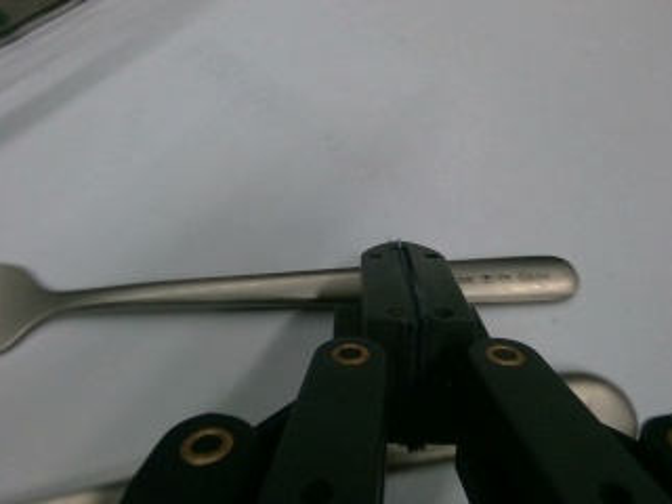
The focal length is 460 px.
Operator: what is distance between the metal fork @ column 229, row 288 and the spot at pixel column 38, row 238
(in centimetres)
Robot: ~5.1 cm
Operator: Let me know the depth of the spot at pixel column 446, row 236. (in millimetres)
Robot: ~126 mm
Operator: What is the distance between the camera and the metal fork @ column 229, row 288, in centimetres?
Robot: ~11.5 cm
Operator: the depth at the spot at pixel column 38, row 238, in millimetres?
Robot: ~119 mm
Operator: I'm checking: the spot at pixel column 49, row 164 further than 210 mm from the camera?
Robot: No
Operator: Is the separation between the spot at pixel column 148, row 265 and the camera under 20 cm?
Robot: Yes
